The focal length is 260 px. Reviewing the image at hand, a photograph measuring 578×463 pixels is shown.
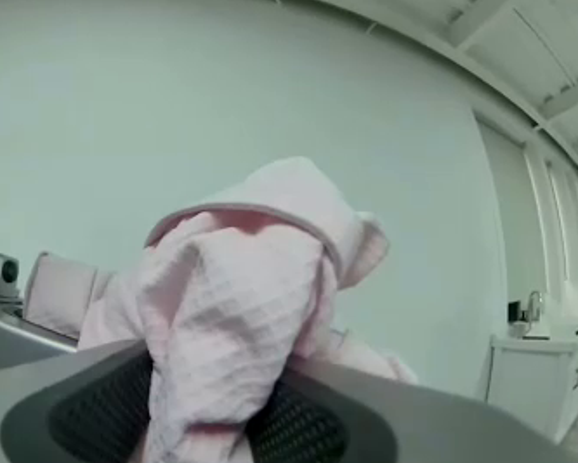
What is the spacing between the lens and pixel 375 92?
4.830 ft

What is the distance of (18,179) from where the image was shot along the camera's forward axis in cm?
65.1

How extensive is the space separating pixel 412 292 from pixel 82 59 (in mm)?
1951

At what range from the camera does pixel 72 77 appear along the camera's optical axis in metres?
0.78

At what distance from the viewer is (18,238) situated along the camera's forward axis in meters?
0.64

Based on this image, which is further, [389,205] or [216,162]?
[389,205]

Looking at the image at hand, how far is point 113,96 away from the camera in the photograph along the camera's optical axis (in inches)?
33.66

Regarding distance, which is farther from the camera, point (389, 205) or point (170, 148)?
point (389, 205)

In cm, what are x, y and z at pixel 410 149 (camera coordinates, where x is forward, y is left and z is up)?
(150.1, -71.8, 45.0)

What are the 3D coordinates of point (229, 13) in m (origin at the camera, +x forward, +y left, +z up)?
(1.161, 0.250, 1.217)

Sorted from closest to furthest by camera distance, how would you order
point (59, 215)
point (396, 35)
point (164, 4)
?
1. point (59, 215)
2. point (164, 4)
3. point (396, 35)

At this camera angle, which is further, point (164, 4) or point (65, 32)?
point (164, 4)

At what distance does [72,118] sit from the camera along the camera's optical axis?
0.77 m

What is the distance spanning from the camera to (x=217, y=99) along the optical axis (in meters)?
1.05

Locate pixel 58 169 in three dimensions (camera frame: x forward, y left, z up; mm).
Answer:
(732, 875, 236)

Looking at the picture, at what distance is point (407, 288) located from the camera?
4.307 ft

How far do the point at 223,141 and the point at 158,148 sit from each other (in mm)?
272

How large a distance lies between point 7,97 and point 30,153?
1.163 feet

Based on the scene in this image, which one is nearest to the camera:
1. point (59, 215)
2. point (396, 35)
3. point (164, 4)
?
point (59, 215)

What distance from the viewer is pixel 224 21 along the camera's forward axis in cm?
113.8

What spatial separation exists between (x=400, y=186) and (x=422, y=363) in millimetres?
901

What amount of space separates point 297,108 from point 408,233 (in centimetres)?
83.4

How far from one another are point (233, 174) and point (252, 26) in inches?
35.69
